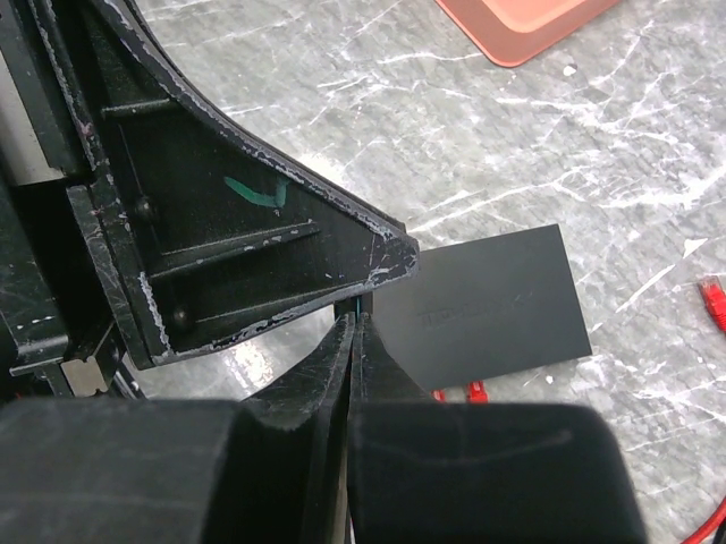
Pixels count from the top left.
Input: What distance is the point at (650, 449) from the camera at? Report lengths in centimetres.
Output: 33.5 centimetres
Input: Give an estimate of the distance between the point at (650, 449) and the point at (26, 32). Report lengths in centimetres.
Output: 41.6 centimetres
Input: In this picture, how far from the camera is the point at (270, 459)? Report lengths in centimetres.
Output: 4.5 centimetres
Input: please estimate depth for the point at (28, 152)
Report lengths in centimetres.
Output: 8.8 centimetres
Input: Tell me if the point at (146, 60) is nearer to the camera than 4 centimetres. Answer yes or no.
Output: no
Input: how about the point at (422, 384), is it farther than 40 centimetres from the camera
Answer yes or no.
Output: no
